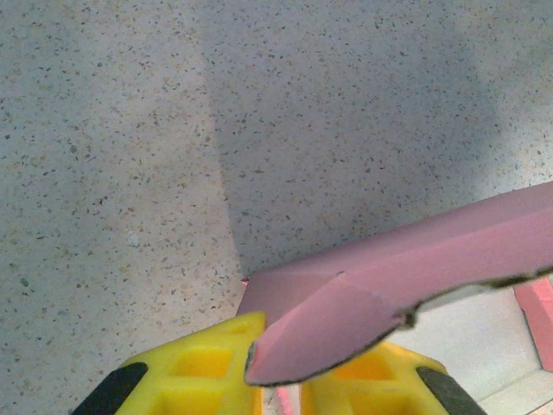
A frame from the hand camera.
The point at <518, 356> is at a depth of twenty-four centimetres.
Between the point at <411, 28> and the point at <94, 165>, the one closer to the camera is the point at <94, 165>.
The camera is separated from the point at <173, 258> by twenty-one centimetres.
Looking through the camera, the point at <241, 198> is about twenty-three centimetres away.
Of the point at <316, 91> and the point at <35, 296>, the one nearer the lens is the point at <35, 296>.
